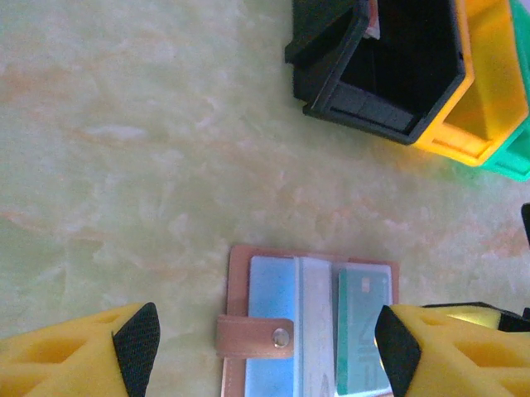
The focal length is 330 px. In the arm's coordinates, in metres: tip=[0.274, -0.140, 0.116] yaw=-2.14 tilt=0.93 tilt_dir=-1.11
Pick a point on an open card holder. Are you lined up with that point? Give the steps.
Open card holder: pixel (272, 289)
Spot straight below the gripper: (164, 289)
Offset right in the image ~ 0.064 m
Offset up in the image ~ 0.000 m
Image right, in the arm's axes = (cos(yaw), sin(yaw)) = (cos(-2.14), sin(-2.14)) = (-0.539, -0.842)
Image up, in the arm's axes = (-sin(yaw), cos(yaw)) = (0.842, -0.539)
Move = offset right * image right + offset up * image up = 0.064 * (-0.539, -0.842) + 0.000 * (0.842, -0.539) = (-0.034, -0.054) m
New position = tip + move = (0.274, -0.140) + (-0.034, -0.054) = (0.240, -0.194) m
Distance to move = sqrt((-0.034)**2 + (-0.054)**2) = 0.064 m
Lined up (within 0.02 m)? 0.064 >= 0.02, so no
